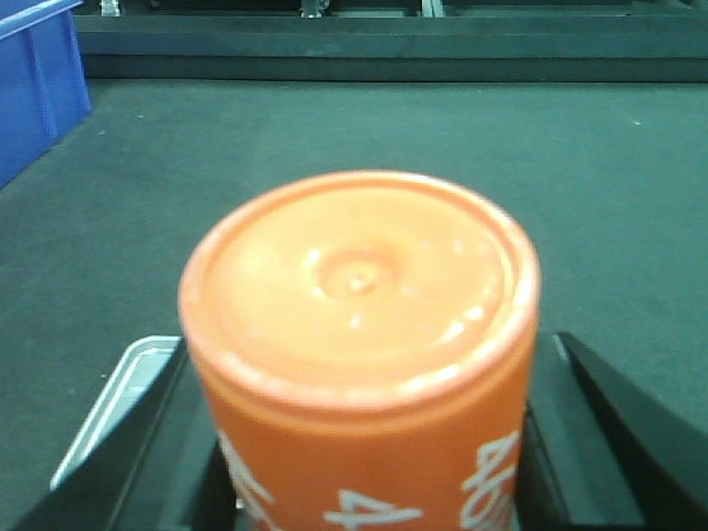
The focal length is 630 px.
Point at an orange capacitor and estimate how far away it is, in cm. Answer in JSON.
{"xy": [361, 341], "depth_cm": 7.1}
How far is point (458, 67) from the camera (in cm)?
100.6
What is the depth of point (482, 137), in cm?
83.8
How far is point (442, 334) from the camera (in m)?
0.072
